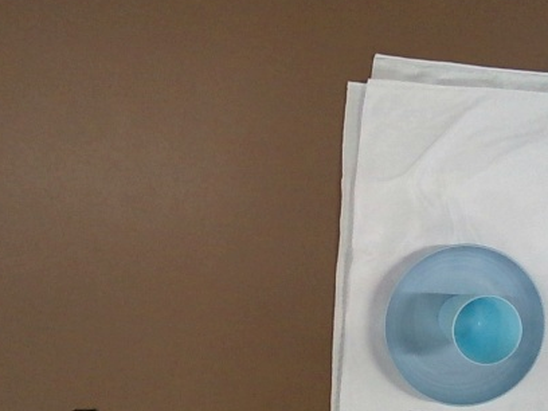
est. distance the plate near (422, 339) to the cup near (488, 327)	0.08 m.
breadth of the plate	0.20 m.
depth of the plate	0.64 m.
